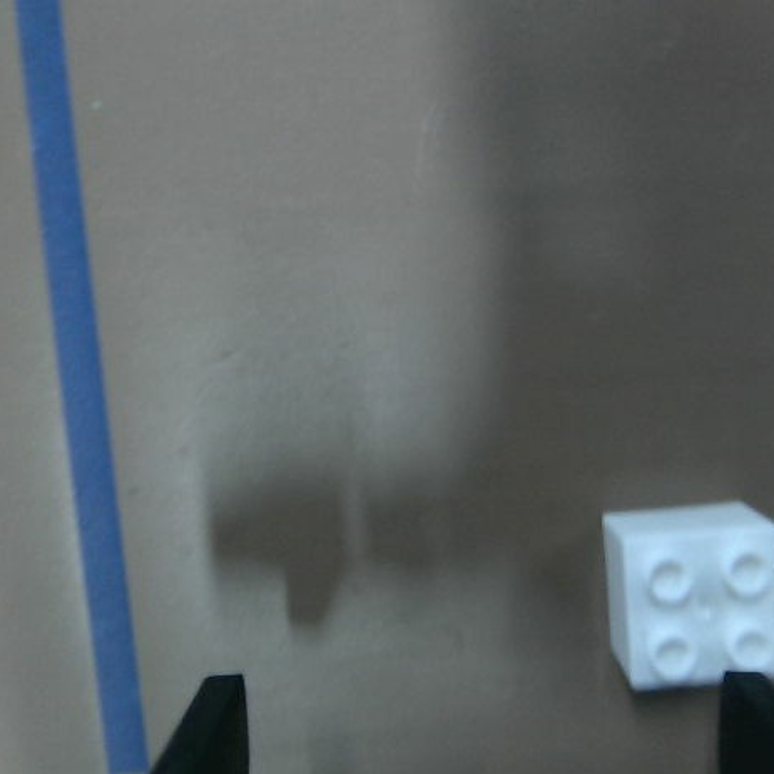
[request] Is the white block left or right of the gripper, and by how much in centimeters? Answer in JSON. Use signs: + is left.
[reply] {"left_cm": -4.5}
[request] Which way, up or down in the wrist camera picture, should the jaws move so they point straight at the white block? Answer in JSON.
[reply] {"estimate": "up"}
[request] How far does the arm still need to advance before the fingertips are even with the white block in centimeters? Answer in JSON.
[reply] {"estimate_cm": 0.5}
